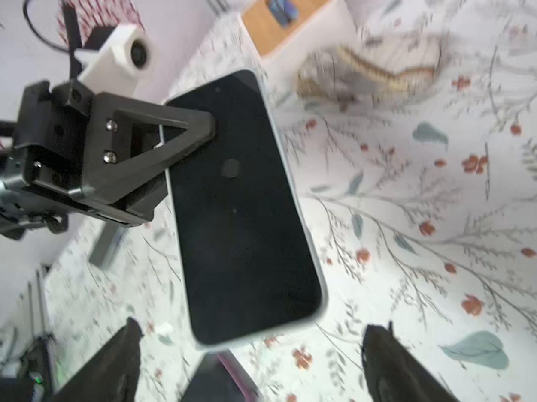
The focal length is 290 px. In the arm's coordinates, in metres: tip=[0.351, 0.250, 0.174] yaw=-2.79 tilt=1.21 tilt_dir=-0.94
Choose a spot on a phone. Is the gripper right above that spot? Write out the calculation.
Phone: pixel (238, 205)
Spot straight below the gripper: (391, 385)
Gap right in the image ≈ -0.022 m
Gap up in the image ≈ 0.066 m
Image right, in the arm's axes = (cos(yaw), sin(yaw)) = (cos(-2.79), sin(-2.79)) = (-0.939, -0.344)
Image up, in the arm's axes = (-sin(yaw), cos(yaw)) = (0.344, -0.939)
Move = gap right × image right + gap up × image up = -0.022 × (-0.939, -0.344) + 0.066 × (0.344, -0.939) = (0.043, -0.054) m
Target = tip + move = (0.351, 0.250) + (0.043, -0.054) = (0.394, 0.196) m
Distance to move = √(0.043² + (-0.054)²) = 0.069 m
Lined up (within 0.02 m)? 0.069 ≥ 0.02, so no
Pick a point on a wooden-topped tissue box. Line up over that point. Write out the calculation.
Wooden-topped tissue box: pixel (291, 3)
Spot straight below the gripper: (391, 385)
Gap right in the image ≈ -0.004 m
Gap up in the image ≈ 0.411 m
Image right, in the arm's axes = (cos(yaw), sin(yaw)) = (cos(-2.79), sin(-2.79)) = (-0.939, -0.344)
Image up, in the arm's axes = (-sin(yaw), cos(yaw)) = (0.344, -0.939)
Move = gap right × image right + gap up × image up = -0.004 × (-0.939, -0.344) + 0.411 × (0.344, -0.939) = (0.145, -0.385) m
Target = tip + move = (0.351, 0.250) + (0.145, -0.385) = (0.496, -0.135) m
Distance to move = √(0.145² + (-0.385)²) = 0.411 m
Already lined up (within 0.02 m)? 0.411 ≥ 0.02, so no
